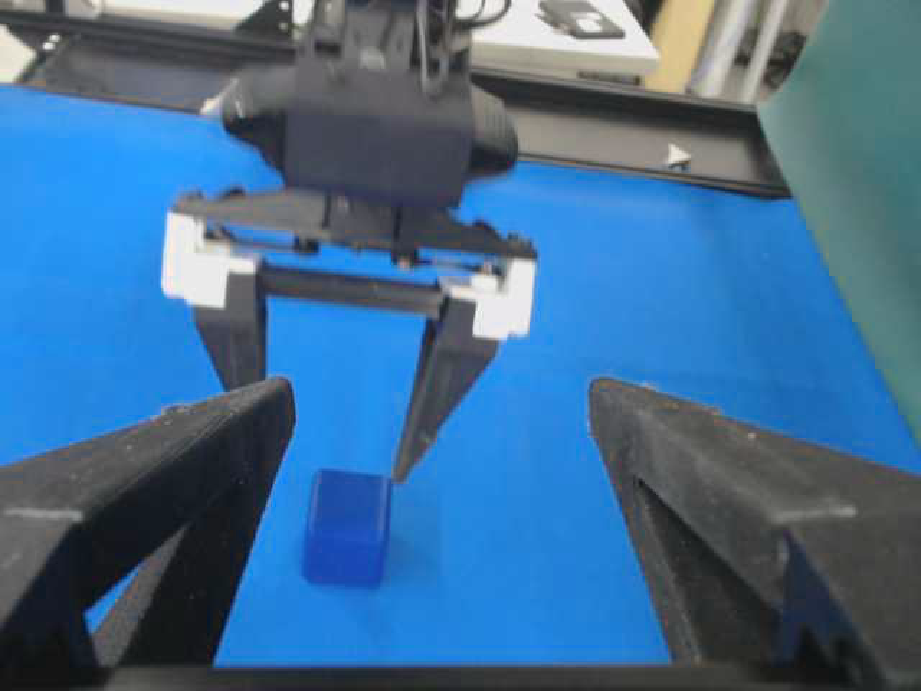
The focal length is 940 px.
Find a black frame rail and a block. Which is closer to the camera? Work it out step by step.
Black frame rail: pixel (619, 137), depth ≈ 87.6 cm
Block: pixel (347, 529), depth ≈ 42.5 cm
Compare the depths: 42.5 < 87.6
Closer: block
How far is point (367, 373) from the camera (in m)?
0.571
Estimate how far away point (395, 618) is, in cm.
44.2
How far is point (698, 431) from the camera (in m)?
0.113
